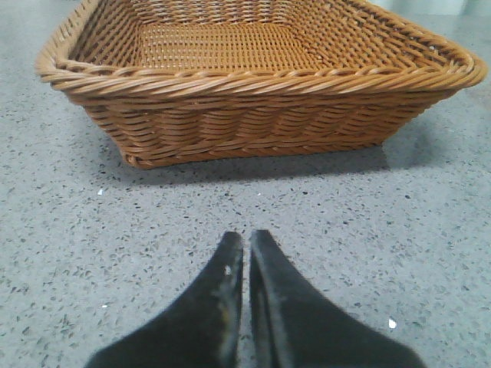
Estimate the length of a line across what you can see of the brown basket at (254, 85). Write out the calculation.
Actual size ≈ 20.7 cm
Opposite edges: (51, 84), (476, 84)
Size in the image = 476 - 51 = 425 px
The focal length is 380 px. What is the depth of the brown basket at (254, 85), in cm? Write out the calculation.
Distance from the camera = focal length · actual size / size in the image = 380 · 20.7 / 425 = 18.5 cm
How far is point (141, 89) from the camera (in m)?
0.164
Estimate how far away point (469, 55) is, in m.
0.221
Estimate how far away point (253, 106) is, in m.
0.192
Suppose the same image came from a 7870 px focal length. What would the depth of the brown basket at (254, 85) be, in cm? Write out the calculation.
Distance from the camera = focal length · actual size / size in the image = 7870 · 20.7 / 425 = 383.3 cm
